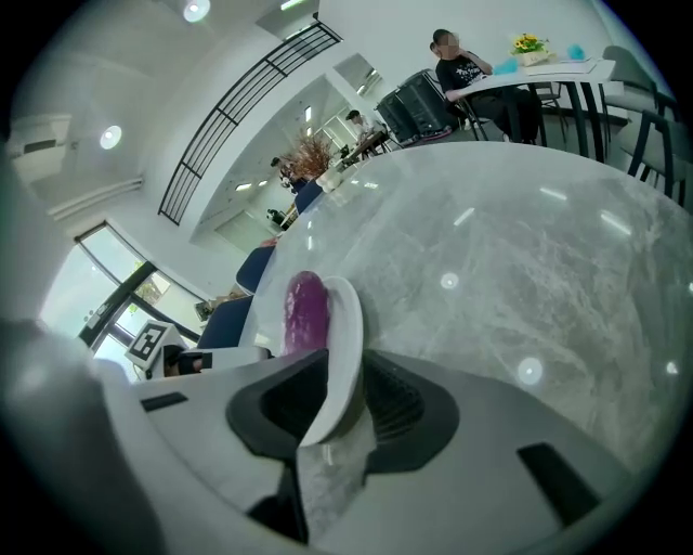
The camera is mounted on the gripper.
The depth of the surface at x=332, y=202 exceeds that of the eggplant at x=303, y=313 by 38.0 cm.
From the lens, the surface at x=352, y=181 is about 53.9 cm away.
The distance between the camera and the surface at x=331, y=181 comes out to 64.8 cm.
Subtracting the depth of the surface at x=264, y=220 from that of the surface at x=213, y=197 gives -267.6 cm.
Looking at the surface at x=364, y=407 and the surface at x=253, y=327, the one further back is the surface at x=253, y=327.
